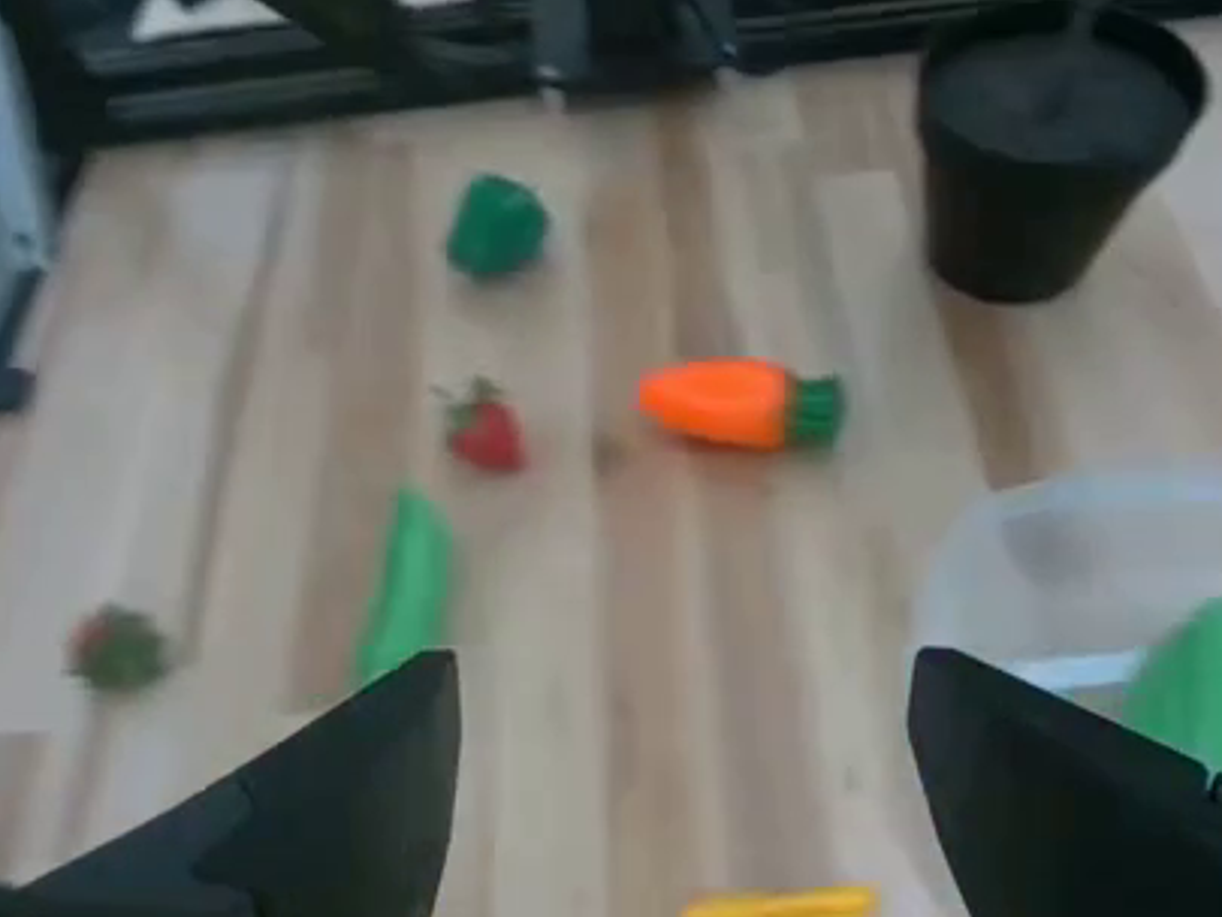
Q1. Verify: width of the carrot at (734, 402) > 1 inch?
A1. yes

